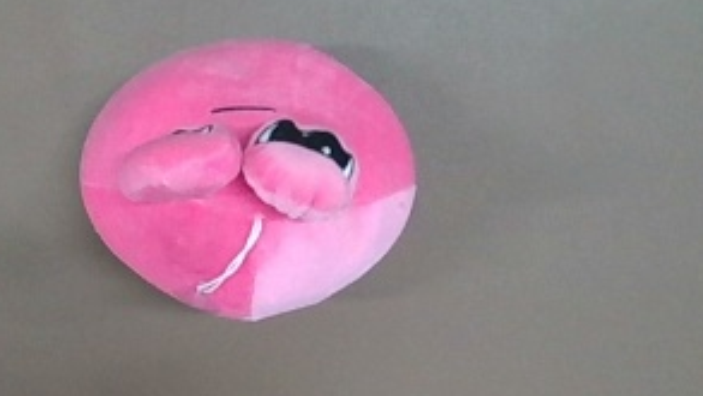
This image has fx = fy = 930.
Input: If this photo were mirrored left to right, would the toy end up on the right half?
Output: Yes.
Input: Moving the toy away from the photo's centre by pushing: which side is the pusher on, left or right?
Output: Right.
